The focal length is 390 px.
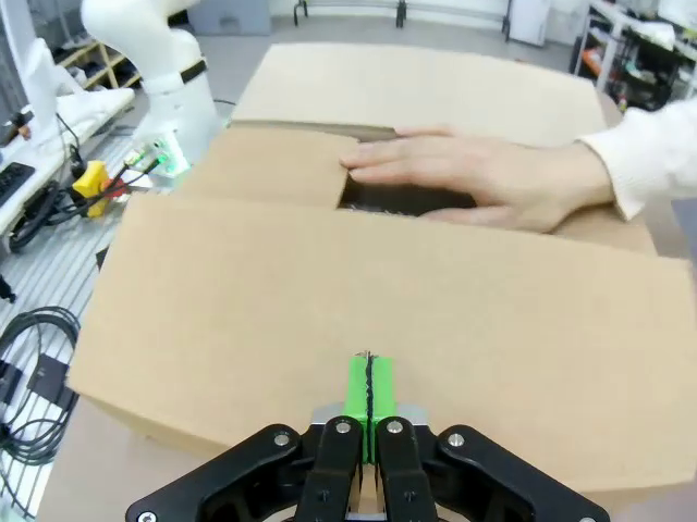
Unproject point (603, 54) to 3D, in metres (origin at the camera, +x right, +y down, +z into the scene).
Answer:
(1.792, -1.509, 2.070)

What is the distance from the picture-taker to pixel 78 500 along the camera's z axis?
216 millimetres

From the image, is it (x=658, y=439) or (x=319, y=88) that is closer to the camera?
(x=658, y=439)

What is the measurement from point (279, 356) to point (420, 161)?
0.154m

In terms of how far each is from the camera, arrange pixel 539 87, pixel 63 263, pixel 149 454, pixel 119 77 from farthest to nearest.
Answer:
pixel 119 77 → pixel 63 263 → pixel 539 87 → pixel 149 454

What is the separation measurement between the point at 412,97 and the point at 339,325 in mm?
228

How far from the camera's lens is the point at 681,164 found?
8.27 inches

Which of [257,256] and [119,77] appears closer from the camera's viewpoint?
[257,256]

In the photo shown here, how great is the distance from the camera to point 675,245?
13.73 inches

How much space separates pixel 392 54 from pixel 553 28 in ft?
12.664

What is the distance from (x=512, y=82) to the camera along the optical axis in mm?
314

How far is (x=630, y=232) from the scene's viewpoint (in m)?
0.236

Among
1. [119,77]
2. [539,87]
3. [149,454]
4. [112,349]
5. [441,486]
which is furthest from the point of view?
[119,77]

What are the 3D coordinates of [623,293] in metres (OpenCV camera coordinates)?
(0.138, 0.012, 0.165)

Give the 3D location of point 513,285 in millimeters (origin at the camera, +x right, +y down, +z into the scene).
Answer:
(77, 8, 174)

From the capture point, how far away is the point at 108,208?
0.647 meters

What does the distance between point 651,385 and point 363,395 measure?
0.135 metres

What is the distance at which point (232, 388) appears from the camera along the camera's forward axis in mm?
156

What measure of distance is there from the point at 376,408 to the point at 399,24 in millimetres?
3803

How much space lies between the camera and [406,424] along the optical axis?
0.331 feet

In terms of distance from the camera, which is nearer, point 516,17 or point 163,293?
point 163,293

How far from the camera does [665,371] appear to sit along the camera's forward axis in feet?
0.455

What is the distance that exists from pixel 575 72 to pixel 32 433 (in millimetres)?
3577
